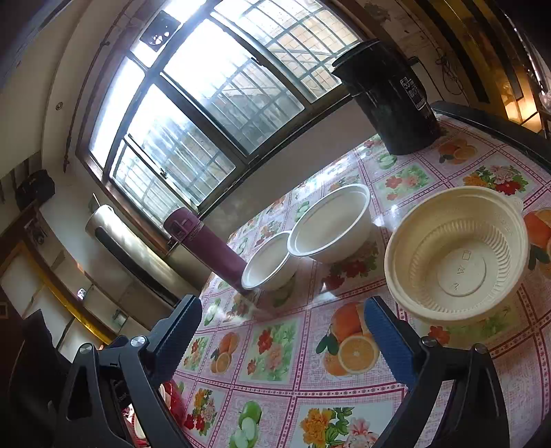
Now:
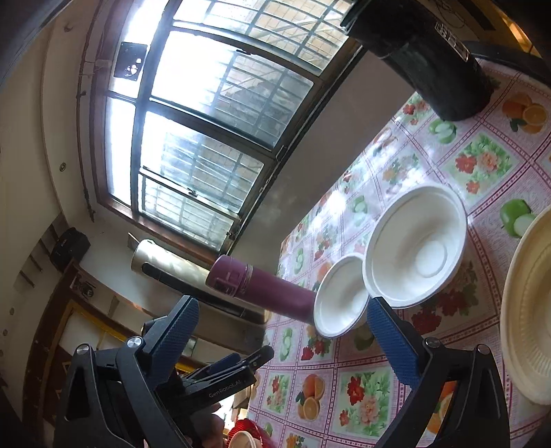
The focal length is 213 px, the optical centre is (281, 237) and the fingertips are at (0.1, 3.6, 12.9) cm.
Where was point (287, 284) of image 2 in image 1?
[226, 248]
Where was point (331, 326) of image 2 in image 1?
[254, 282]
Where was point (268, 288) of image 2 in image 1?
[211, 245]
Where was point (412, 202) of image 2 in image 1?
[338, 199]
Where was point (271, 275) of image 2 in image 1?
[216, 236]
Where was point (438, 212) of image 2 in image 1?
[357, 207]
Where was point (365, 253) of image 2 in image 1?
[293, 229]
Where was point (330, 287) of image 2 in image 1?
[261, 258]
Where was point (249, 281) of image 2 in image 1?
[198, 231]
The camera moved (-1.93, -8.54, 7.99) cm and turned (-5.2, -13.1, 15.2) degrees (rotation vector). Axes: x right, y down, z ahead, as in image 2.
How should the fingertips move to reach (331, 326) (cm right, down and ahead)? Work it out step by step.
Same point in image 1: (254, 282)
Lens distortion: too large to triangulate
Estimated depth ≈ 29.9 cm
Right of the camera ≈ 7.8 cm
Down from the camera ≈ 13.7 cm
From the fingertips = (right, down, depth) - fingertips = (7.8, 13.7, 29.9) - (0.1, 3.6, 12.9) = (7.7, 10.1, 17.0) cm
Would the fingertips close on that exact spot? no
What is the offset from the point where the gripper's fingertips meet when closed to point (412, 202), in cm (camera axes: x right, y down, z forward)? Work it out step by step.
Same point in image 1: (338, 199)
Lens distortion: significant, but it mostly cancels in the depth
Without the rotation = (338, 199) rotated by (5.2, 13.1, -15.2) degrees = (380, 152)
Disparity in y = 152 - 202 = -50 px
Pixels from centre = 152 - 237 = -85 px
Depth = (focal length * move down - pixels from centre * move ahead) / disparity = (213 * (-8.54) - (-85) * 7.99) / (-50) = (-1819.02 - (-679.15)) / (-50) = -1139.87 / (-50) = 22.8 cm
Right of the camera ≈ 16.6 cm
Down from the camera ≈ -4.4 cm
From the fingertips = (right, down, depth) - fingertips = (16.6, -4.4, 22.8) - (0.1, 3.6, 12.9) = (16.5, -8.0, 9.9) cm
Would the fingertips close on that exact spot? no
